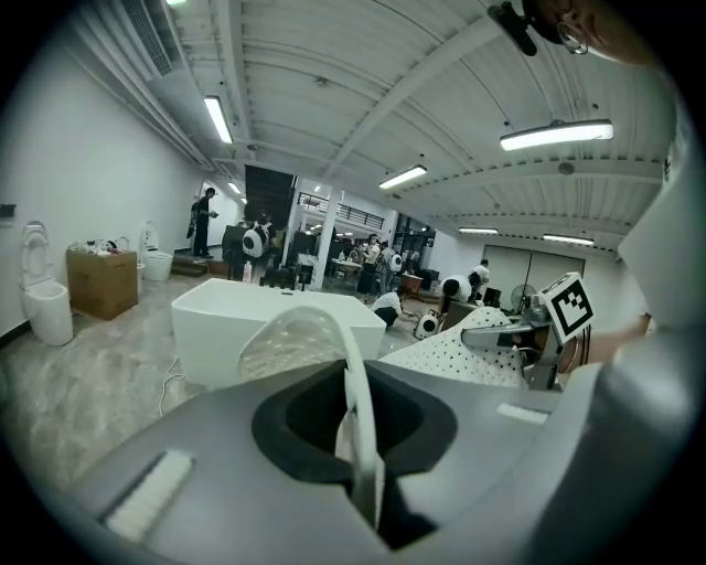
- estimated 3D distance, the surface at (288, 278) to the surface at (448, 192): 4.36 m
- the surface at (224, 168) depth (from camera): 3.18 m
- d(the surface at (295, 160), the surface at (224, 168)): 1.94 m
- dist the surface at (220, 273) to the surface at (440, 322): 4.60 m
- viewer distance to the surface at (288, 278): 3.99 m
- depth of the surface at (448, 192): 3.28 m
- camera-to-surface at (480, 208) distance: 3.40 m
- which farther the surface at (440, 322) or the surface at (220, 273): The surface at (220, 273)
